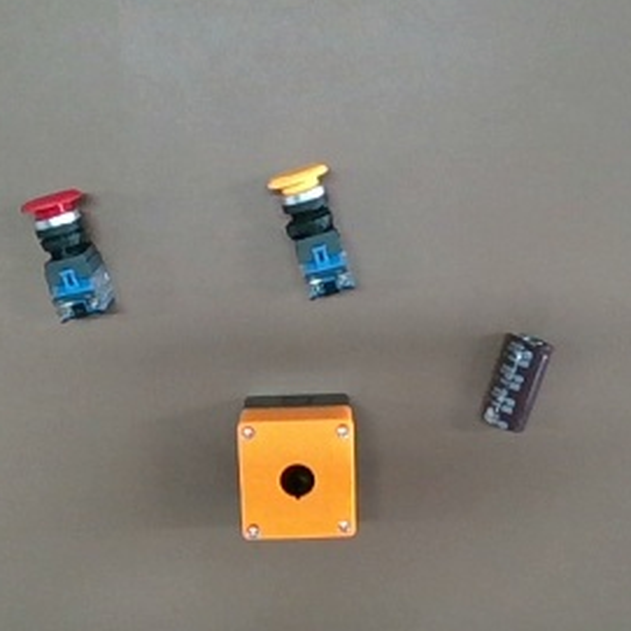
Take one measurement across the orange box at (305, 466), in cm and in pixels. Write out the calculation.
Physical size ≈ 7.1 cm
Endpoints: (240, 466), (355, 466)
Apparent size = 355 − 240 = 115 px
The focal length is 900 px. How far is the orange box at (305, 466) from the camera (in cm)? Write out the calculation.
Distance = focal length × physical size ÷ apparent size = 900 × 7.1 ÷ 115 = 55.6 cm
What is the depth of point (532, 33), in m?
0.57
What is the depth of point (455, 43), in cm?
57.1
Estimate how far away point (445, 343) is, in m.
0.61
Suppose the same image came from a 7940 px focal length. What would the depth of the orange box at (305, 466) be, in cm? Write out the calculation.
Distance = focal length × physical size ÷ apparent size = 7940 × 7.1 ÷ 115 = 490.2 cm
